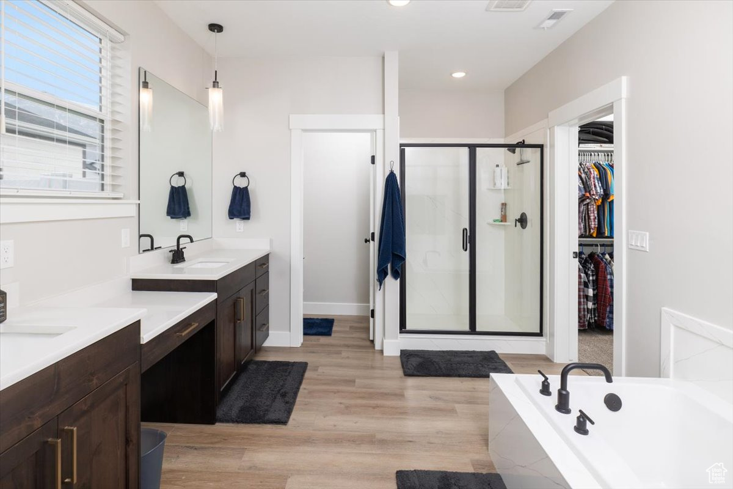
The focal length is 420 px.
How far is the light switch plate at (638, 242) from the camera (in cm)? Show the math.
Endpoints: (627, 241), (649, 241)
Physical size ~ 12.5 cm
Apparent size = 649 - 627 = 22 px
Depth = focal length * physical size / apparent size = 420 * 12.5 / 22 = 238.6 cm
